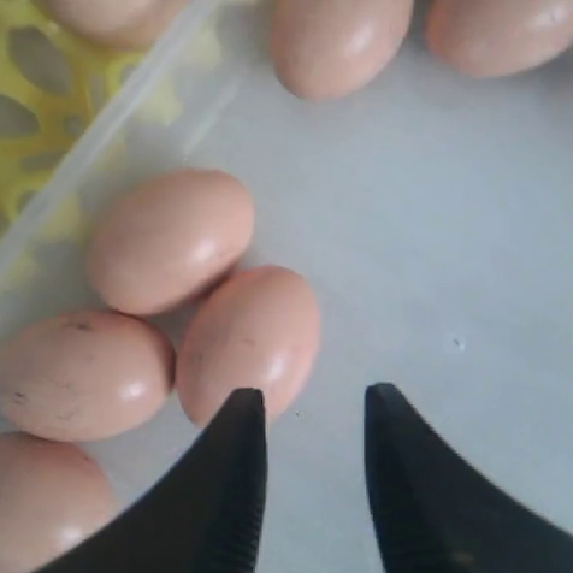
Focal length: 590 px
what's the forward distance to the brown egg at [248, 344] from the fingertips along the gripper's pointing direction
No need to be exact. 54 mm.
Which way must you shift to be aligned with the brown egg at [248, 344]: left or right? Left.
